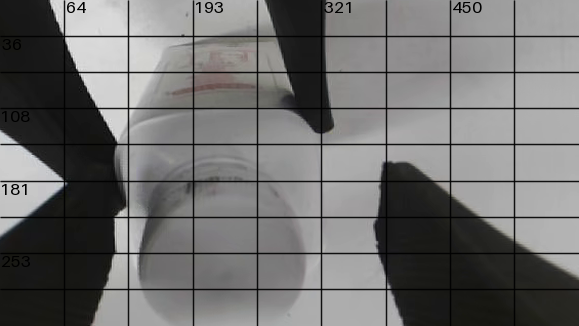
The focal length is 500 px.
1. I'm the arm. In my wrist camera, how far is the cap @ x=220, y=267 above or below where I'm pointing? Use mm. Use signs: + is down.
6
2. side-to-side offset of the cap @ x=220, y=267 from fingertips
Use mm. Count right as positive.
-6
